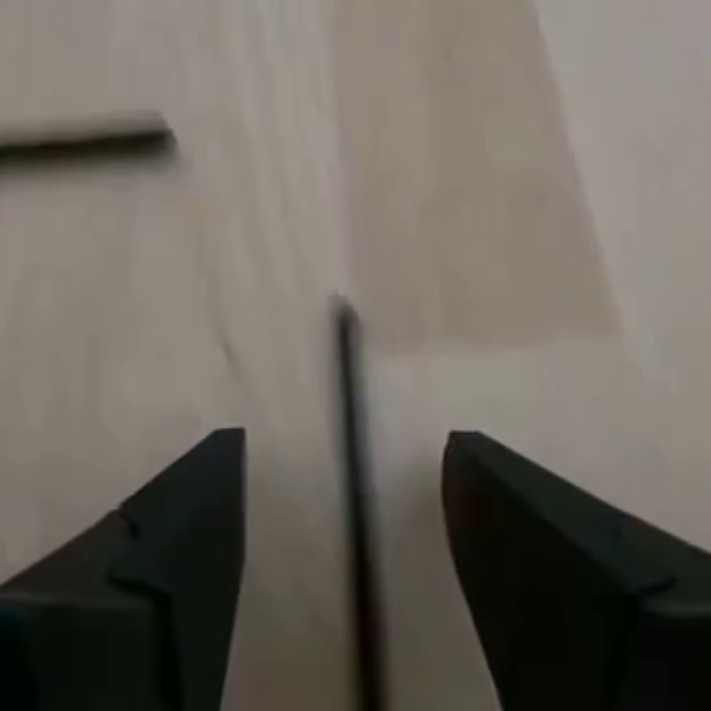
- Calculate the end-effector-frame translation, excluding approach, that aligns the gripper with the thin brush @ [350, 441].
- Needs 0.2 centimetres right and 0.0 centimetres up to point at the thin brush @ [350, 441].
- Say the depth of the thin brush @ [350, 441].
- It's 11.3 centimetres away.
